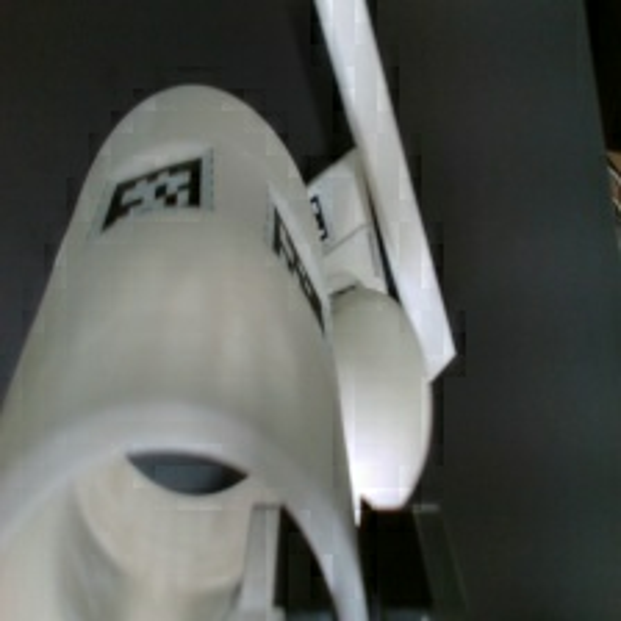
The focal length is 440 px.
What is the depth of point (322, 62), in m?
0.294
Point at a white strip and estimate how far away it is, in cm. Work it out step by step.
Position in the image: (347, 31)
Opposite edges: (371, 190), (408, 180)
Span in the image = √((408 - 371)² + (190 - 180)²) = 38 px
Real span ≈ 2.4 cm
Depth = focal length · real span / span in the image = 440 · 2.4 / 38 = 27.8 cm
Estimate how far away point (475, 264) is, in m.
0.334
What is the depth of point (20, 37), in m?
0.265
